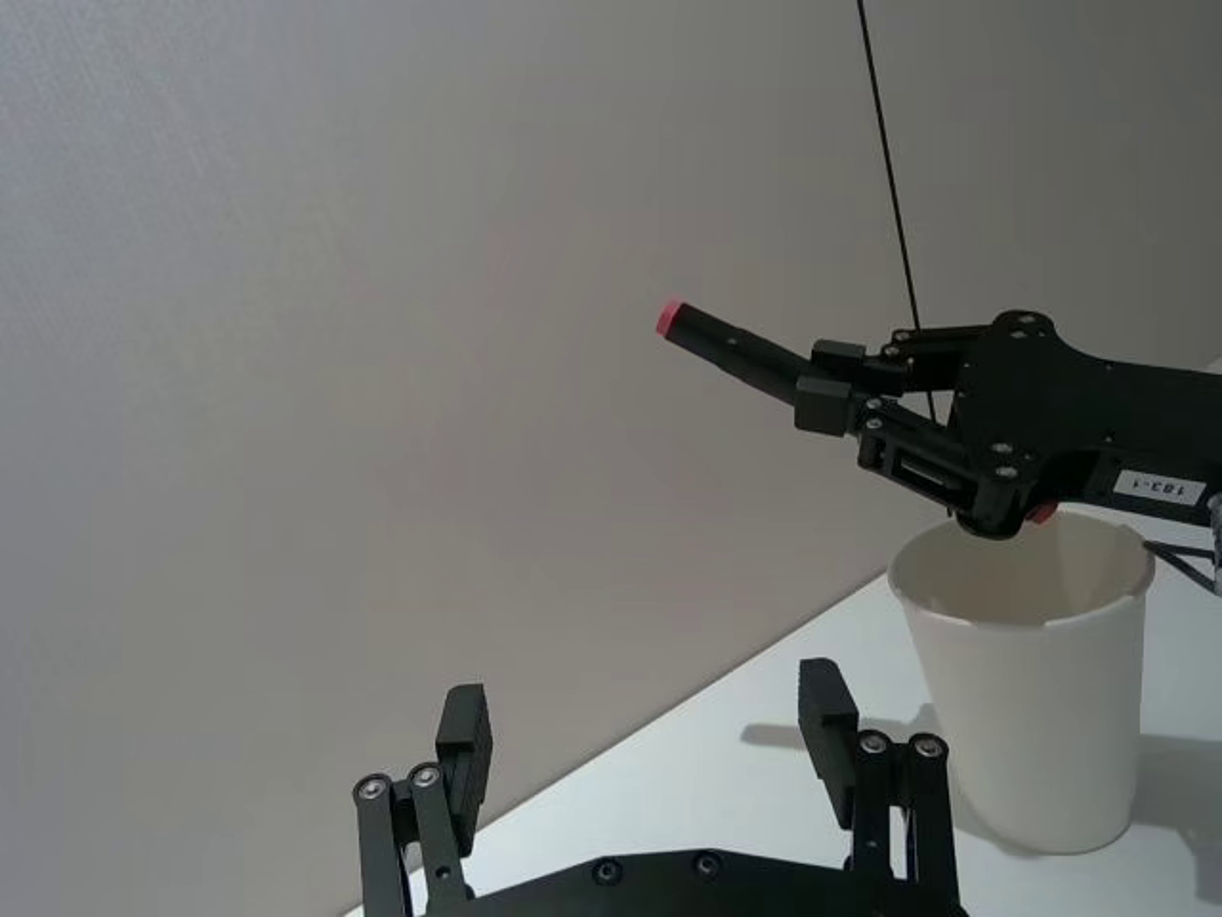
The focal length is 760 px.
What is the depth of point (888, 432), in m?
0.22
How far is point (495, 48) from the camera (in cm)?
34.3
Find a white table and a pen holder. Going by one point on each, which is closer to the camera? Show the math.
White table: pixel (709, 763), depth ≈ 38.3 cm
Pen holder: pixel (1030, 707), depth ≈ 25.4 cm
Compare the depths: 25.4 < 38.3
Closer to the camera: pen holder
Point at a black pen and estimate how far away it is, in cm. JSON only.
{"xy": [737, 348], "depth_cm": 25.0}
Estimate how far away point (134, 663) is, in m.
0.30
